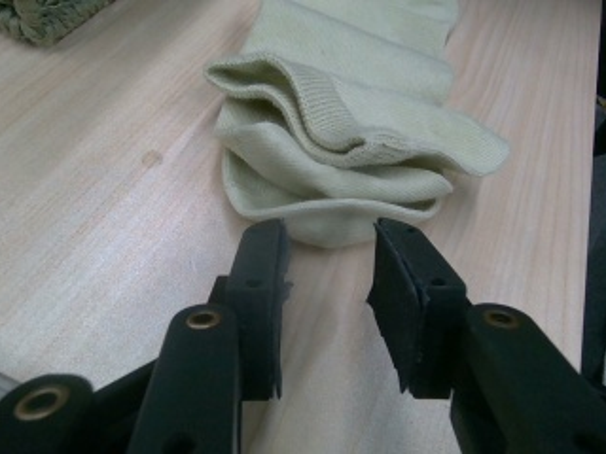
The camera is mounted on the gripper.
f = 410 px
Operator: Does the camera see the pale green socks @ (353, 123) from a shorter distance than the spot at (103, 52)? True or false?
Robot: true
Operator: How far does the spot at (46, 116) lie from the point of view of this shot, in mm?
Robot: 119
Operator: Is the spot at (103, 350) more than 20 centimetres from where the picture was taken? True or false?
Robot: false
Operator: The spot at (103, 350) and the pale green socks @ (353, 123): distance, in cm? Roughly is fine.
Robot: 8
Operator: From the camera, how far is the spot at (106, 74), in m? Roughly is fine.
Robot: 0.13
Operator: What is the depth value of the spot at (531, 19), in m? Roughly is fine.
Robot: 0.23
